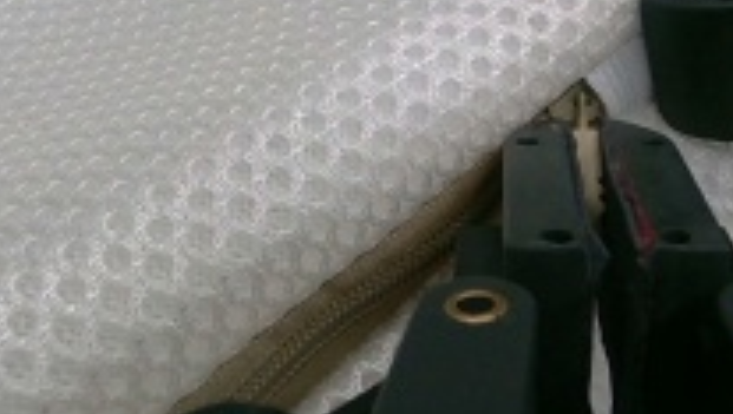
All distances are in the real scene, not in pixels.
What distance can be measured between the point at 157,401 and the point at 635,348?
5.6cm

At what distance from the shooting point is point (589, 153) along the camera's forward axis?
99 mm

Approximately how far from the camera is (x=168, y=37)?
0.132 metres

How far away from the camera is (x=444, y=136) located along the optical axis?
0.096 metres

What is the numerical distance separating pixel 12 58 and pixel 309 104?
0.240ft

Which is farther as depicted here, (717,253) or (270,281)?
(270,281)

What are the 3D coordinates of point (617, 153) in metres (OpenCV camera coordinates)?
(0.031, -0.006, 0.091)

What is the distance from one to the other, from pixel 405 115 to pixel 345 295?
0.024 m

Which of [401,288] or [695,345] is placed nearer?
[695,345]

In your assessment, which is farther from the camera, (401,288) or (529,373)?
(401,288)

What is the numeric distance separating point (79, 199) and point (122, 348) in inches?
0.91

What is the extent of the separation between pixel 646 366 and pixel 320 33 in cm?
6.6

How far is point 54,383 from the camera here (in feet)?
0.314

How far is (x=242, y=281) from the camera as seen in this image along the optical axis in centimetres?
9.6

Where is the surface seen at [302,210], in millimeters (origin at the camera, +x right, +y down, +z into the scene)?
(-7, 0, 95)

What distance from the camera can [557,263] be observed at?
7.3 cm

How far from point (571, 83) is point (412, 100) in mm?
23

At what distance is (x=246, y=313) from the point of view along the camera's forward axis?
0.098m

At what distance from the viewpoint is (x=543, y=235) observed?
2.99 inches

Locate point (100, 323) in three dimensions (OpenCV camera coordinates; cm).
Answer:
(-3.0, 1.3, 9.6)

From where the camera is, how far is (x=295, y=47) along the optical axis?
114mm
